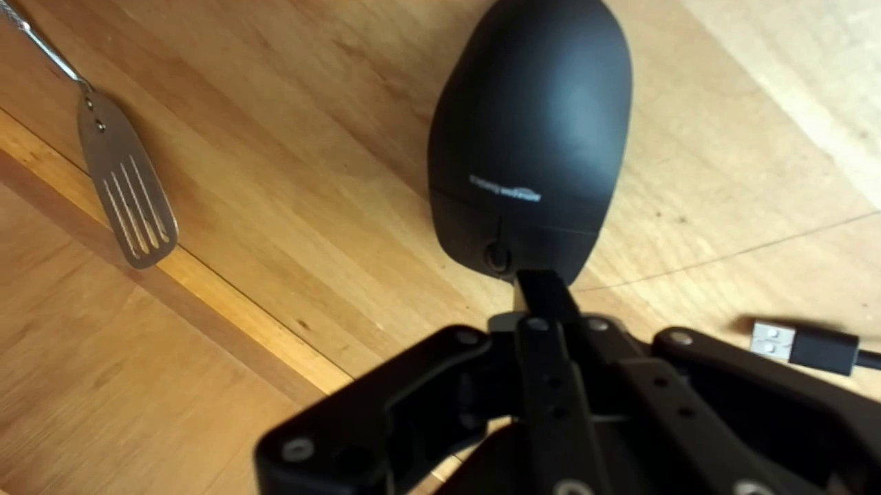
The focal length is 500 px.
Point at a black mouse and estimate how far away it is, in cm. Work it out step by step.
Position in the image: (527, 138)
Opposite edges: (433, 120), (623, 151)
Apparent size = sqrt((623 - 433)^2 + (151 - 120)^2) = 193 px
True size ≈ 5.7 cm
Distance from the camera = focal length * true size / apparent size = 500 * 5.7 / 193 = 14.8 cm
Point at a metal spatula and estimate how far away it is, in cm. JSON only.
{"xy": [135, 205], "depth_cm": 26.0}
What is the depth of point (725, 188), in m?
0.157
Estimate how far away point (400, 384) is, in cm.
10.2
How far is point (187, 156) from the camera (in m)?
0.251
